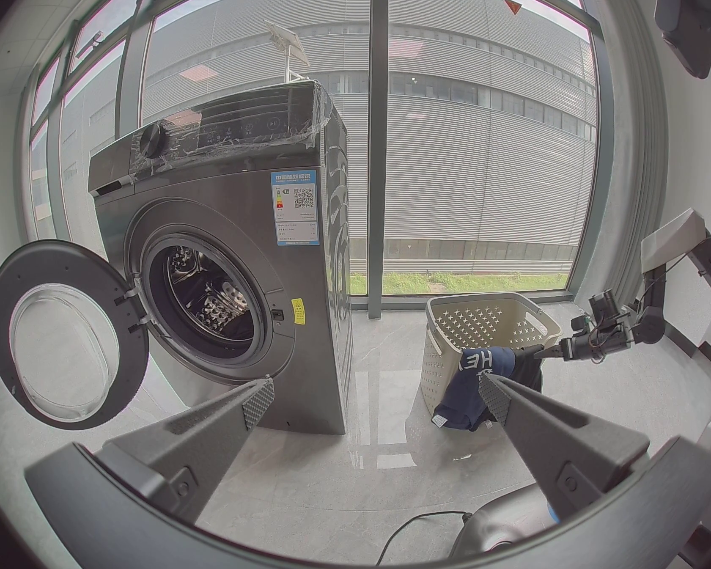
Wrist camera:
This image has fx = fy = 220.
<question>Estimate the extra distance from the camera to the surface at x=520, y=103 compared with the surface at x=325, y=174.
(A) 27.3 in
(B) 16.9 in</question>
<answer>B</answer>
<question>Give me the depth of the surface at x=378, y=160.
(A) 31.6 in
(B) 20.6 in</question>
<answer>A</answer>
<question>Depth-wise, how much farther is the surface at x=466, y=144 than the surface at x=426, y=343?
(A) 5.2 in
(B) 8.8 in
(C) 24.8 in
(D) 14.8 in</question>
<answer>B</answer>
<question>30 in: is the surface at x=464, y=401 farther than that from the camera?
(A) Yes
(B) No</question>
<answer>B</answer>
